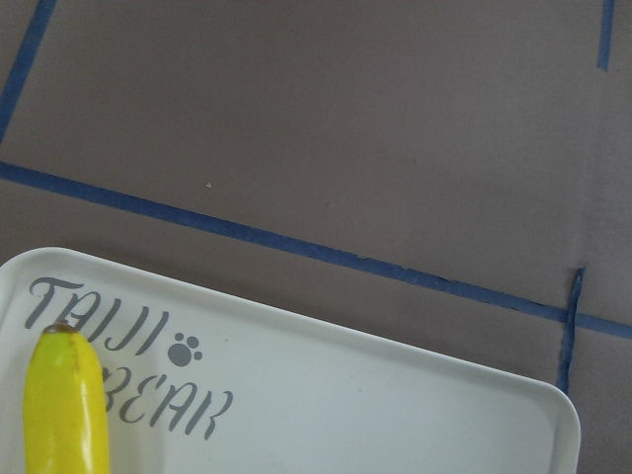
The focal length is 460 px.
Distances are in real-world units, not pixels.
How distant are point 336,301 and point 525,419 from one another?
0.153m

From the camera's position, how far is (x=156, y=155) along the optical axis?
289 millimetres

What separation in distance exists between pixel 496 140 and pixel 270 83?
171 millimetres

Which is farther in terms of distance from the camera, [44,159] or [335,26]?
[335,26]

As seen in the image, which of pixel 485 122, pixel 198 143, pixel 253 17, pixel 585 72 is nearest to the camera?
pixel 198 143

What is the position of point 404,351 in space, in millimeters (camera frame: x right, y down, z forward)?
(57, 72, 297)

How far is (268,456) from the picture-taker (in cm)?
27.5

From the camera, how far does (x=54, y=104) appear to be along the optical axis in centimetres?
28.0

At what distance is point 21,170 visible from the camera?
0.271 meters

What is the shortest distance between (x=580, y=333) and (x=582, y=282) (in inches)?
1.46

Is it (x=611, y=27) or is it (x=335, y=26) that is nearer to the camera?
(x=335, y=26)

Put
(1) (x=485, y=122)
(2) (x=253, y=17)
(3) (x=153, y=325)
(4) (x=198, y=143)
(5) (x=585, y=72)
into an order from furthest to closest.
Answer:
(5) (x=585, y=72), (1) (x=485, y=122), (2) (x=253, y=17), (4) (x=198, y=143), (3) (x=153, y=325)

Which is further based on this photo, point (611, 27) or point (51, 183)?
point (611, 27)

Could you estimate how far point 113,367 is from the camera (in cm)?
26.4

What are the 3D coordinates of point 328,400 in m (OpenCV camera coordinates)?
(0.007, 0.101, 0.287)

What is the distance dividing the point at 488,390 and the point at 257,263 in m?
0.177

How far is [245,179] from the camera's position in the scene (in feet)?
0.980

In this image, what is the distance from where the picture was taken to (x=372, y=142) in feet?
1.054

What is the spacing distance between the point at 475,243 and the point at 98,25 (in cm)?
29.1

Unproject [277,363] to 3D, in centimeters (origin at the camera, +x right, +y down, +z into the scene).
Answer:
(-2.4, 7.7, 28.4)

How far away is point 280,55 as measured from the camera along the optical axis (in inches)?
12.44

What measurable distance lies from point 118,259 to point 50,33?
0.149 metres

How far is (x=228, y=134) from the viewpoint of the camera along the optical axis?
11.83 inches
